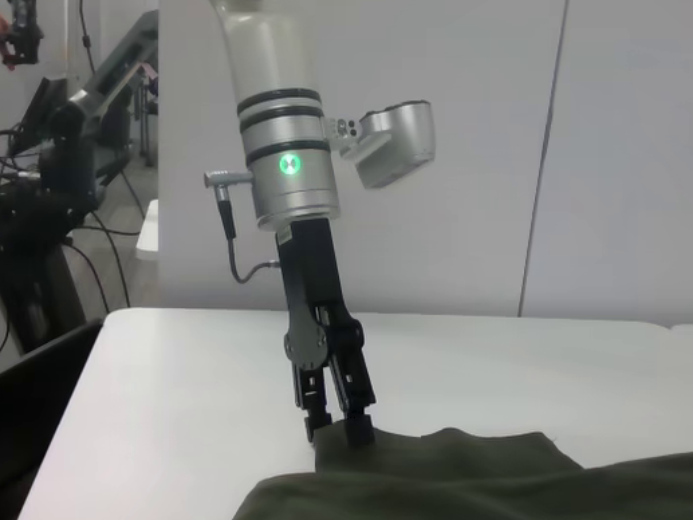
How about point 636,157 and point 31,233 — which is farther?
point 31,233

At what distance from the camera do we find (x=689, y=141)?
864mm

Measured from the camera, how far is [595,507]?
514mm

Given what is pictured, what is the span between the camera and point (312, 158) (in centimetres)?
56.2

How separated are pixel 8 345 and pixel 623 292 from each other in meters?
1.322

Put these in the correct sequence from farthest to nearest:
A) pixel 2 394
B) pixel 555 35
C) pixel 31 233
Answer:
1. pixel 31 233
2. pixel 555 35
3. pixel 2 394

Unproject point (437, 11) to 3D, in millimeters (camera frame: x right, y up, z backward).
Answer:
(90, 244, -805)

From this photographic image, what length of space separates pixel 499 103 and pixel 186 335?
0.391 metres

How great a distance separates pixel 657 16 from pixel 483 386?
16.63 inches

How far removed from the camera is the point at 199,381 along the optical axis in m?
0.671

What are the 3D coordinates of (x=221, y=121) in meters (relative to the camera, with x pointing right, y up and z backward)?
(-0.125, 0.140, -0.825)

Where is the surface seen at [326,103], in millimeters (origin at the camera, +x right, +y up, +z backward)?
(-20, 158, -826)

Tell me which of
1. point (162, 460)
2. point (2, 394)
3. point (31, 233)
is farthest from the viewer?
point (31, 233)

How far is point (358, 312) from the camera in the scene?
2.834 feet

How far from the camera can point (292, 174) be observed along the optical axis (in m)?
0.556

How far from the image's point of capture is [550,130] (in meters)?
0.850

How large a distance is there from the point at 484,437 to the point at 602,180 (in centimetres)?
38.4

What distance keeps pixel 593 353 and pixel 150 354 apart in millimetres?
422

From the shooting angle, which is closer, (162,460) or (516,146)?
(162,460)

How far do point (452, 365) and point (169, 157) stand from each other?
0.355 meters

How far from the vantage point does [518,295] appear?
90.4cm

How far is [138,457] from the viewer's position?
549 mm

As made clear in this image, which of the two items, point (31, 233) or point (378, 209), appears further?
point (31, 233)
